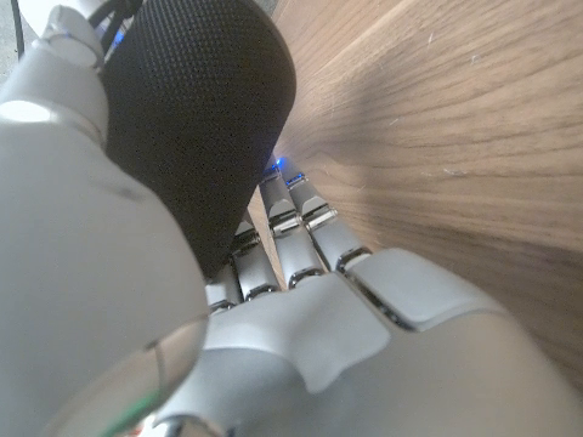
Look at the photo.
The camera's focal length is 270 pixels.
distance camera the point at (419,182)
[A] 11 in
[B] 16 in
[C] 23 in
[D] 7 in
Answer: D
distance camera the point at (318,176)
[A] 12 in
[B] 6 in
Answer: A
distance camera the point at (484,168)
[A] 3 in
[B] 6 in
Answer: B
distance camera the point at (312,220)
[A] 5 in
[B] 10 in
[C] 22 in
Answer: A
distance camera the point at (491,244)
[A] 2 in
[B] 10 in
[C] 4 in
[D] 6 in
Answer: D
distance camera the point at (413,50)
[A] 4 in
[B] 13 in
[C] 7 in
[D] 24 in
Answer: C
